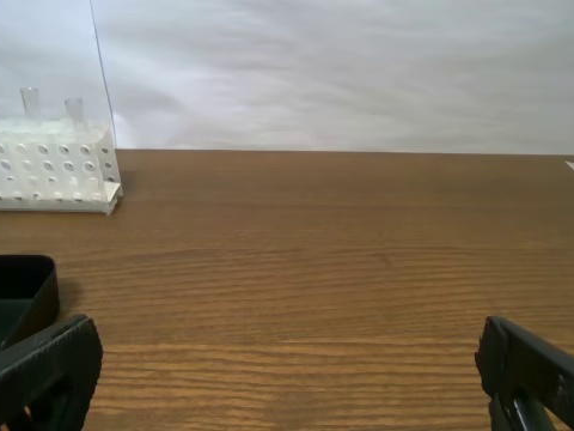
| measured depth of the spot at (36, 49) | 53.1 cm |
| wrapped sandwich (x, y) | wrapped sandwich not found |
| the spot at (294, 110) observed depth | 59.9 cm |
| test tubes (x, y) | (30, 102) |
